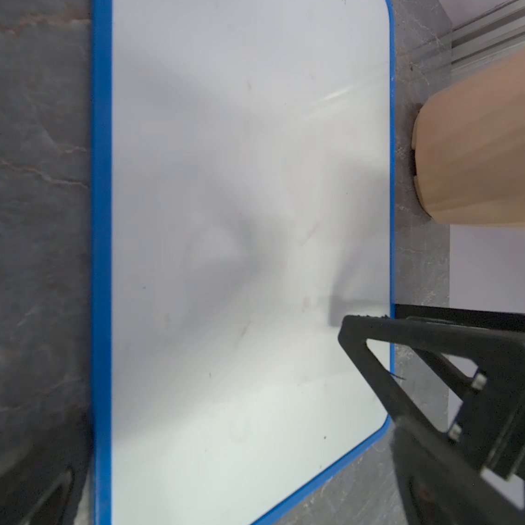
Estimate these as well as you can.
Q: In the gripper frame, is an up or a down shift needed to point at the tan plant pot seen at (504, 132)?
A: Up.
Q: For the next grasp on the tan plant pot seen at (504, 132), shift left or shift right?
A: Right.
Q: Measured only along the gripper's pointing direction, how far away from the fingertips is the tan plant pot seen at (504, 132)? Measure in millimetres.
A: 154 mm.
